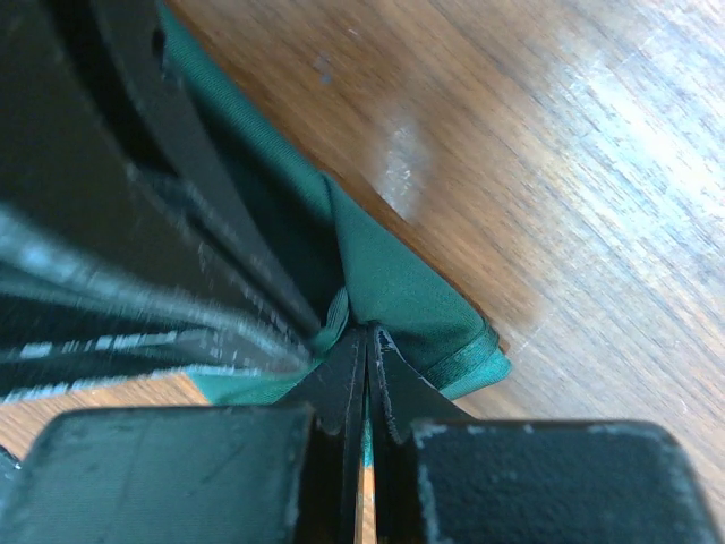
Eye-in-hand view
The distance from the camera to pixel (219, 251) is 8 cm.
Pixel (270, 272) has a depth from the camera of 9 cm.
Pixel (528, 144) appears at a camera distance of 12 cm.
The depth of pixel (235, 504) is 3 cm.
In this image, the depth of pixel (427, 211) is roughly 14 cm.
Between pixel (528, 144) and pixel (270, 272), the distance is 8 cm.
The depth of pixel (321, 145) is 14 cm.
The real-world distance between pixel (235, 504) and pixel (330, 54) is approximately 12 cm.
